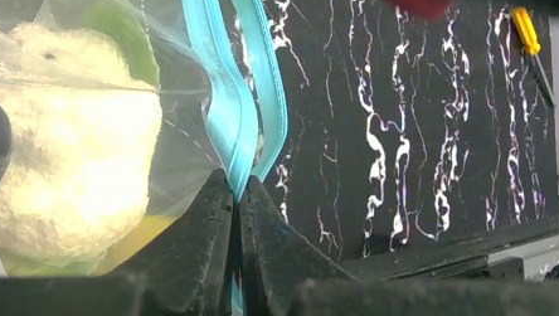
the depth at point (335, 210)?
It's roughly 49.1cm from the lens.
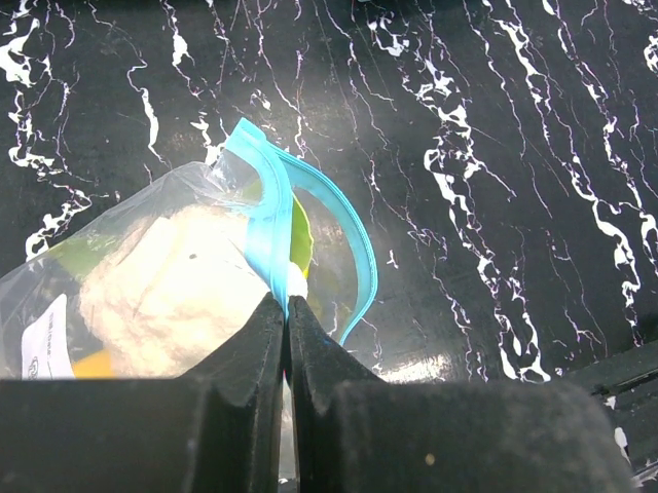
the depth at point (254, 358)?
It's roughly 8.8cm from the lens.
